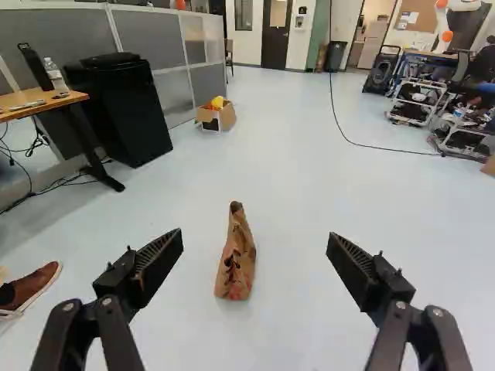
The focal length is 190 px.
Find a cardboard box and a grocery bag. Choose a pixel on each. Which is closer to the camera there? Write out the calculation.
Cardboard box: at (218, 117), depth ≈ 223.4 cm
Grocery bag: at (236, 263), depth ≈ 78.4 cm
Depths: 78.4 < 223.4
Answer: grocery bag
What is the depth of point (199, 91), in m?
2.563
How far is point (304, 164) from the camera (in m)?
1.846
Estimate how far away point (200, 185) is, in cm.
154.8
